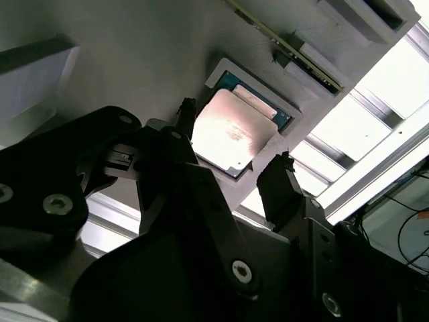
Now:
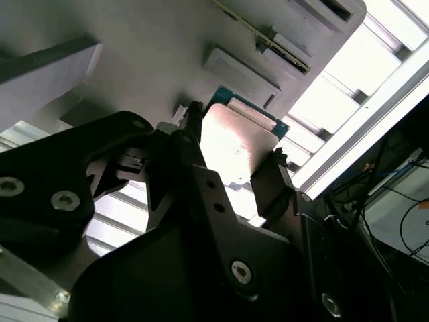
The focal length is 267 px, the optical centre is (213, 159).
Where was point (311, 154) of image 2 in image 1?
[329, 183]
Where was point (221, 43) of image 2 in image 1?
[230, 51]
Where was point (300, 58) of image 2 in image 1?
[331, 75]
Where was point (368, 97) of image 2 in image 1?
[402, 120]
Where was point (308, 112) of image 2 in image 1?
[328, 133]
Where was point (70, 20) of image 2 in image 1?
[37, 16]
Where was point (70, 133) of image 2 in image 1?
on the gripper
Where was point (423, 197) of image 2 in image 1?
[423, 207]
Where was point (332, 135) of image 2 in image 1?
[355, 162]
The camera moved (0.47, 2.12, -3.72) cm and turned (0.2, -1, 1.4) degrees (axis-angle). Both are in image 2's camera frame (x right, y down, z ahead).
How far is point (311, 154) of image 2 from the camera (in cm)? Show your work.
Same point in image 1: (329, 183)
Lens distortion: small
Without the rotation = (329, 183) rotated by (-0.2, 1, -1.4) degrees = (335, 181)
Parallax in y = 181 - 154 = 27 px
Pixels from centre = 181 - 159 = 22 px
Depth = (focal length * move down - pixels from centre * move ahead) / parallax = (267 * 2.12 - 22 * (-3.72)) / 27 = (566.04 - (-81.84)) / 27 = 647.88 / 27 = 24.0 cm
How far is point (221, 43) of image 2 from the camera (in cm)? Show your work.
Same point in image 1: (230, 51)
Lens distortion: small
Without the rotation = (230, 51) rotated by (-0.2, 1, -1.4) degrees = (232, 52)
Parallax in x = 232 - 221 = 11 px
Pixels from centre = 232 - 213 = 19 px
Depth = (focal length * move right - pixels from centre * move ahead) / parallax = (267 * 0.47 - 19 * (-3.72)) / 11 = (125.49 - (-70.68)) / 11 = 196.17 / 11 = 17.8 cm
